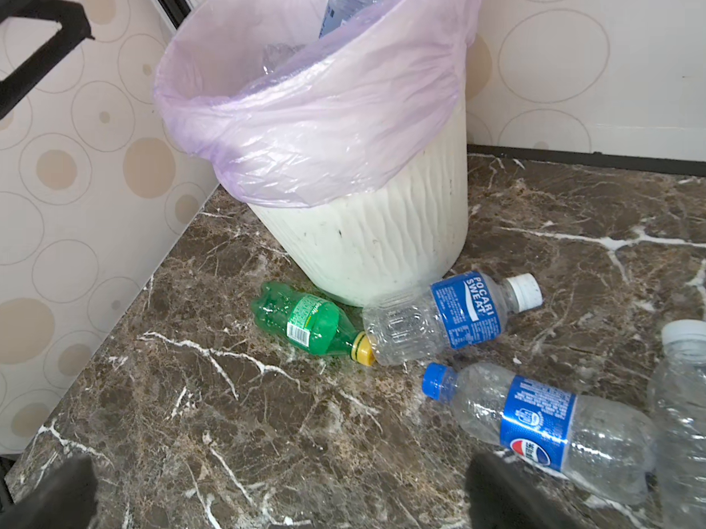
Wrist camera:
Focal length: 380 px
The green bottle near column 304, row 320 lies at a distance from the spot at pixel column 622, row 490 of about 28 centimeters.
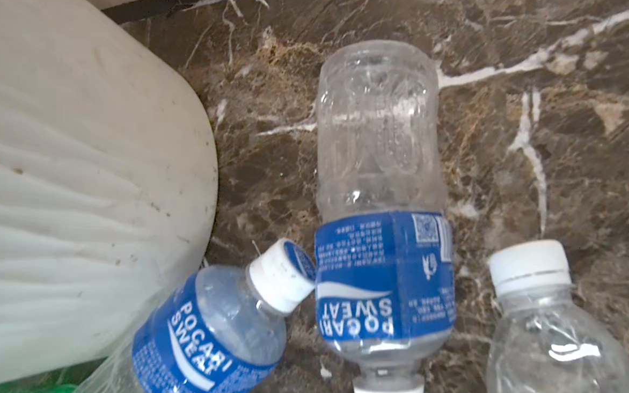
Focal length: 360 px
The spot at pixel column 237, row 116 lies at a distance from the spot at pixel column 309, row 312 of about 14 centimeters.
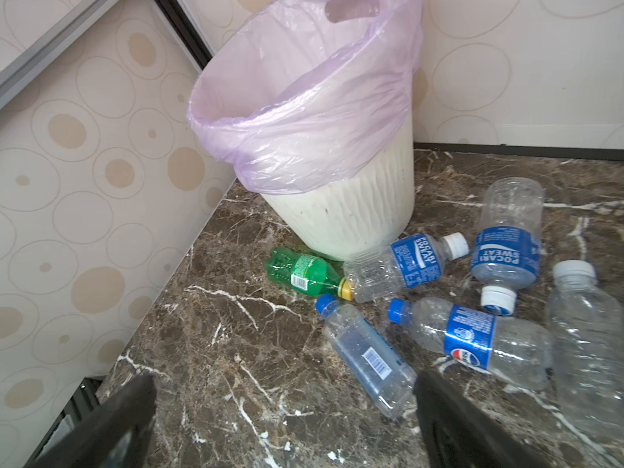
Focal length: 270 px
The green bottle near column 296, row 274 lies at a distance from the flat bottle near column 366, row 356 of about 15 centimeters.
